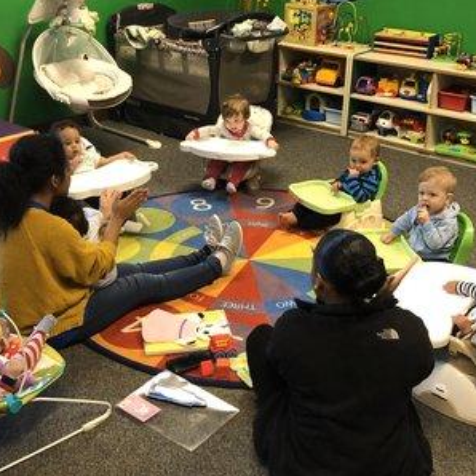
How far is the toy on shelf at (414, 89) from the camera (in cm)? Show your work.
Endpoints: (399, 87), (428, 87)
Physical size ≈ 22.0 cm
Apparent size = 428 - 399 = 29 px
Focal length ≈ 690 px
Distance = focal length · physical size / apparent size = 690 · 22.0 / 29 = 523.4 cm
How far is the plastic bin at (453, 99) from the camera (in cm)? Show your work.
Endpoints: (437, 100), (469, 102)
Physical size ≈ 23.1 cm
Apparent size = √((469 - 437)² + (102 - 100)²) = 32 px
Distance = focal length · physical size / apparent size = 690 · 23.1 / 32 = 498.1 cm
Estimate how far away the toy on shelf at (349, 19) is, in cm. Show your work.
Endpoints: (350, 0), (348, 43)
Physical size ≈ 35.5 cm
Apparent size = √((350 - 348)² + (43 - 0)²) = 43 px
Distance = focal length · physical size / apparent size = 690 · 35.5 / 43 = 569.7 cm
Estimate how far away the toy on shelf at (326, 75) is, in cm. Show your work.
Endpoints: (313, 76), (342, 76)
Physical size ≈ 22.7 cm
Apparent size = 342 - 313 = 29 px
Distance = focal length · physical size / apparent size = 690 · 22.7 / 29 = 540.1 cm
